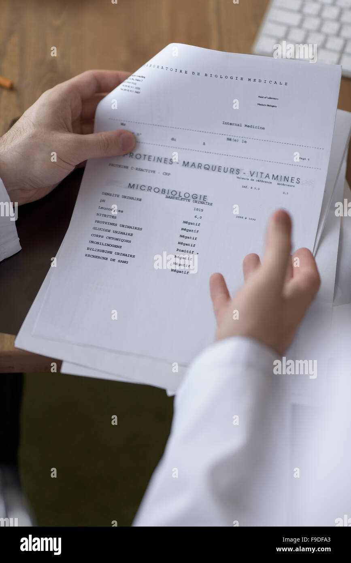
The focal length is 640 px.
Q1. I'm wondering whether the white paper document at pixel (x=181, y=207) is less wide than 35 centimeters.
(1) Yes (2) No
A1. 1

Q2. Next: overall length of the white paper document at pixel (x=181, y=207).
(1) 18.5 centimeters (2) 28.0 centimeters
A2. 2

